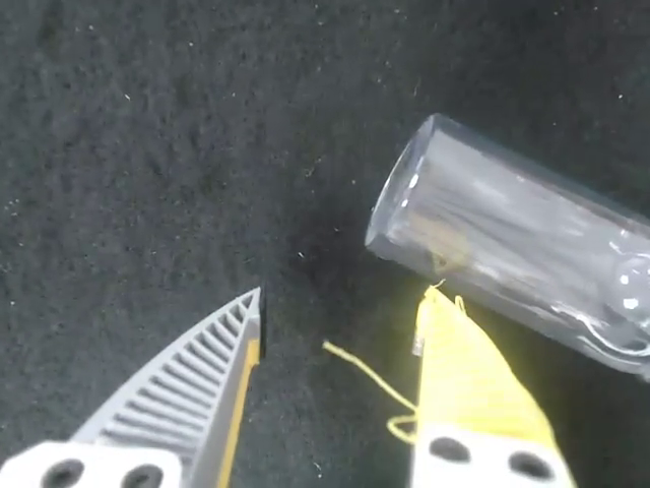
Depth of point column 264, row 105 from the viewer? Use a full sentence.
Point column 264, row 105 lies at roughly 6.2 inches from the camera.
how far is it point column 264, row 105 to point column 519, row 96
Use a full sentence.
A straight line from point column 264, row 105 to point column 519, row 96 would be 3.3 inches long.
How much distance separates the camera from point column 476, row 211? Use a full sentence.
Relative to the camera, point column 476, row 211 sits at a depth of 5.1 inches.
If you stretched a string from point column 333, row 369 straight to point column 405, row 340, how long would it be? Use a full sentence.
The estimated distance from point column 405, row 340 to point column 333, row 369 is 1.0 inches.
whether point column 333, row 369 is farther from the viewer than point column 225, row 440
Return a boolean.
True
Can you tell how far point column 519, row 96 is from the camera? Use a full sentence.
From where the picture was taken, point column 519, row 96 is about 6.1 inches away.
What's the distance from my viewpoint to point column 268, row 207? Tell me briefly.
Point column 268, row 207 is at a depth of 6.2 inches.
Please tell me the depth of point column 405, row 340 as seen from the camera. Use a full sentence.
Point column 405, row 340 lies at roughly 6.1 inches from the camera.
